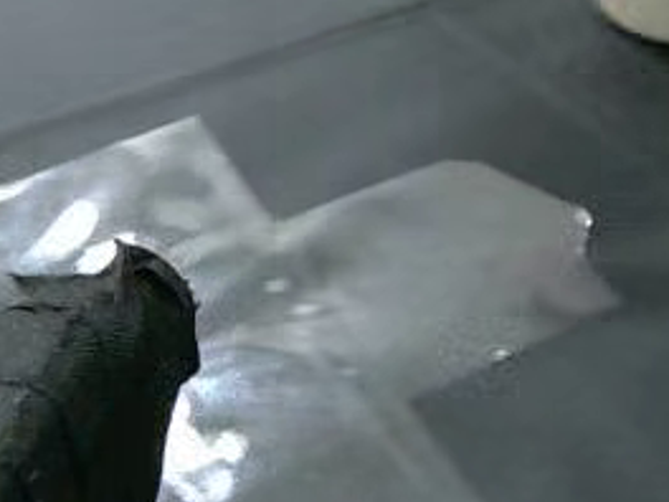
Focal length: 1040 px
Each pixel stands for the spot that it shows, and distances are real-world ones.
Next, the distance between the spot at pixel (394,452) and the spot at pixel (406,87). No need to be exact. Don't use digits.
ten centimetres
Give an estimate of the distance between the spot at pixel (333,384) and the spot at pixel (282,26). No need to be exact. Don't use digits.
thirteen centimetres
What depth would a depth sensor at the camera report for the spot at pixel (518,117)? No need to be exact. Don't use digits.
twenty-two centimetres
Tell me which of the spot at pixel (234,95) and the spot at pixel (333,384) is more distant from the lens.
the spot at pixel (234,95)
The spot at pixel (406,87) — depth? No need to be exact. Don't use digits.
twenty-four centimetres
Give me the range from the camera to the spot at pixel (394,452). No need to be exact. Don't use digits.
sixteen centimetres
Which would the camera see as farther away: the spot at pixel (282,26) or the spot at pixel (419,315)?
the spot at pixel (282,26)
